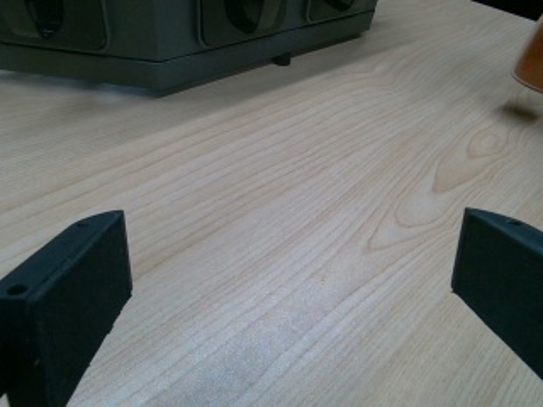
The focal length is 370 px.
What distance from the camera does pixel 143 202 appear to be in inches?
7.53

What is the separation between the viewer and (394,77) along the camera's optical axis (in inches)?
13.50

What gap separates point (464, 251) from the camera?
99 mm

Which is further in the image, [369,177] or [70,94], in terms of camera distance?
[70,94]

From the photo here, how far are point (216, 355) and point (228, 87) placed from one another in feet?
0.70

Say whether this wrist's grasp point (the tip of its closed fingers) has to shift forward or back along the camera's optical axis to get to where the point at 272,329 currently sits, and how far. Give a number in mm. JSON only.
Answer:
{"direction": "forward", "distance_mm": 39}

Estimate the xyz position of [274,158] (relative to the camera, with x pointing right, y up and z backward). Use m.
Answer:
(0.001, 0.028, -0.233)

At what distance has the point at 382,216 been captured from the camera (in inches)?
8.19

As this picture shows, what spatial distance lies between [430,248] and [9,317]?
7.37 inches

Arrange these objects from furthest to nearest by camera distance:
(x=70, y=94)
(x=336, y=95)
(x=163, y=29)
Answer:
(x=336, y=95) → (x=70, y=94) → (x=163, y=29)

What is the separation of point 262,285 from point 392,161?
13.3cm

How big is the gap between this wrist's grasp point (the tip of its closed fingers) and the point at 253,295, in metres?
0.06

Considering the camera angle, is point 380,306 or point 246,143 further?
point 246,143

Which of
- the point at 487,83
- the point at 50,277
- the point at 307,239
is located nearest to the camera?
the point at 50,277

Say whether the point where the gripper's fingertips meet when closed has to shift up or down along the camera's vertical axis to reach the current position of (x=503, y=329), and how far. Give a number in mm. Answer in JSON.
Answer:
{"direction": "down", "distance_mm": 23}

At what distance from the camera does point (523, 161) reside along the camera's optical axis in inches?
10.56

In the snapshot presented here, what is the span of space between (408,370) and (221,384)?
7.3 centimetres

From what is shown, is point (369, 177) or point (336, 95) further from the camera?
point (336, 95)

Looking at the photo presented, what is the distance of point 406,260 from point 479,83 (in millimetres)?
254

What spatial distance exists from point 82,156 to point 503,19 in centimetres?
58.1

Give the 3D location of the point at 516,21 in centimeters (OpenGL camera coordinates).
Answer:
(33.8, 25.2, -52.3)

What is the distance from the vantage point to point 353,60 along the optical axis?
36.0 centimetres

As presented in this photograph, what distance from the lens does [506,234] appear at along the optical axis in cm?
8.5

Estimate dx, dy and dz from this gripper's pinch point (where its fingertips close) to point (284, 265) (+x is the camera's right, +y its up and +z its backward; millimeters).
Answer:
(1, -23, -63)

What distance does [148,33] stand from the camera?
226mm

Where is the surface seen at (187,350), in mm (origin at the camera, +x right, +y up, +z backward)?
(-33, -57, -140)

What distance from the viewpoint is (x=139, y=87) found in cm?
25.1
